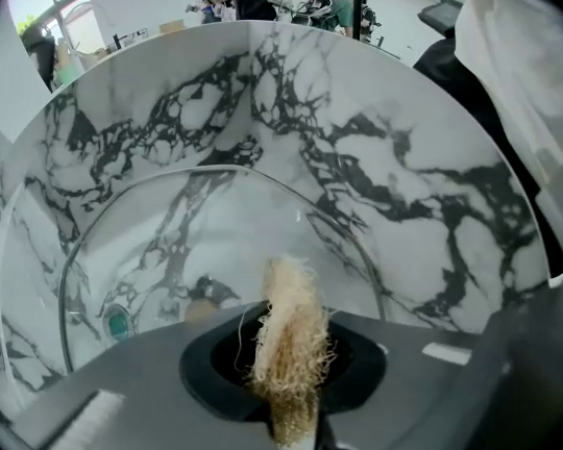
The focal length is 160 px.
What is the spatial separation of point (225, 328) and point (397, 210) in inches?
4.39

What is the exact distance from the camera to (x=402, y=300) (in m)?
0.089

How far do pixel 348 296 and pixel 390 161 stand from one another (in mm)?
137

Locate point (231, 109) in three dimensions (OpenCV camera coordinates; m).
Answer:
(-0.066, -0.155, 0.179)

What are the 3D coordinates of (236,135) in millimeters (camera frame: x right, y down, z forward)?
(-69, -137, 219)

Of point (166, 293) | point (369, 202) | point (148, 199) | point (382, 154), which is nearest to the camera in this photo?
point (382, 154)

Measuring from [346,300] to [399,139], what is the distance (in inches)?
5.94

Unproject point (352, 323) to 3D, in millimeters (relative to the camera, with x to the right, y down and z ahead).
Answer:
(40, 55, 74)

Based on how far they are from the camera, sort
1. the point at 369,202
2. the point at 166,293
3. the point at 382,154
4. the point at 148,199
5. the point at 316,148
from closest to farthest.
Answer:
the point at 382,154, the point at 369,202, the point at 316,148, the point at 166,293, the point at 148,199

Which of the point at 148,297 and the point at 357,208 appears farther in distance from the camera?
the point at 148,297

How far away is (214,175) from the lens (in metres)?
0.197

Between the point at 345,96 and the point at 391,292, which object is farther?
the point at 391,292

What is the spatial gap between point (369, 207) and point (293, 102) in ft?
0.336

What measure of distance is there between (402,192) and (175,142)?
251 millimetres

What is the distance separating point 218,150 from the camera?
0.707 feet

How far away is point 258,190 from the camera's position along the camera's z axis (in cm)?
19.3

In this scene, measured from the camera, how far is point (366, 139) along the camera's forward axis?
0.238 feet

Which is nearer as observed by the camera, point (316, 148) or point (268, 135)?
point (316, 148)

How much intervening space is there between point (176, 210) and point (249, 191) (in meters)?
0.095

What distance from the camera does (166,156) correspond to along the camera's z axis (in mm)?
186

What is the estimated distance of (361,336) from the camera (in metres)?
0.062

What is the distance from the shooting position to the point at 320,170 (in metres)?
0.123

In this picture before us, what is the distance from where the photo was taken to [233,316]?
0.083m
